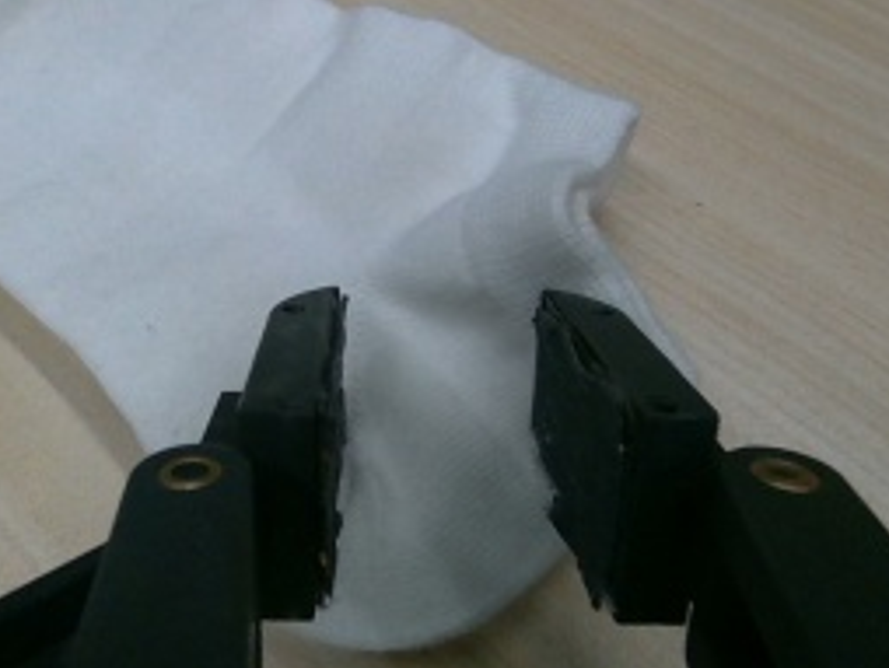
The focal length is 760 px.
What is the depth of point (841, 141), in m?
0.134
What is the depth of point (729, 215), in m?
0.129
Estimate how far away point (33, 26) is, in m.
0.146
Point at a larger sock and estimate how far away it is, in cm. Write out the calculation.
Position in the image: (190, 145)
Opposite edges: (99, 372), (456, 32)
Apparent span = √((456 - 99)² + (372 - 32)²) = 493 px
Physical span ≈ 7.6 cm
Distance from the camera = focal length × physical span / apparent span = 760 × 7.6 / 493 = 11.7 cm
